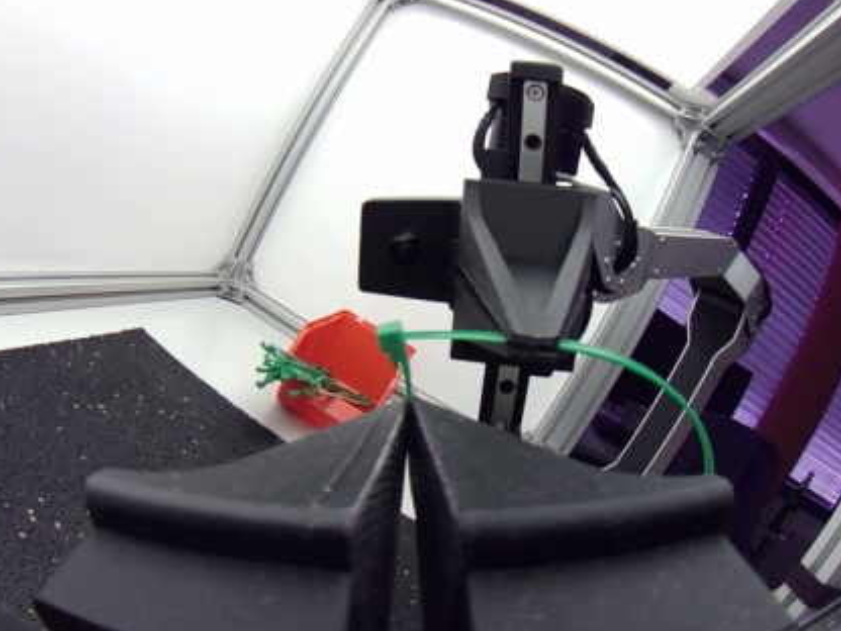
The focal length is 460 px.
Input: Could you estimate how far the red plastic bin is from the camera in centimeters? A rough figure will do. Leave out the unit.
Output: 77
